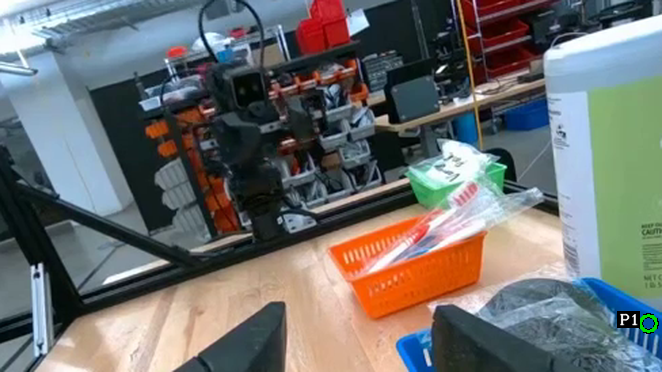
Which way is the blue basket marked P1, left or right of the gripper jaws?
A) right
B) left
A)

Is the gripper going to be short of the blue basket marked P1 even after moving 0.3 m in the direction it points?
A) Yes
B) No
B)

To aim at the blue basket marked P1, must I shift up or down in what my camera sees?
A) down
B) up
A)

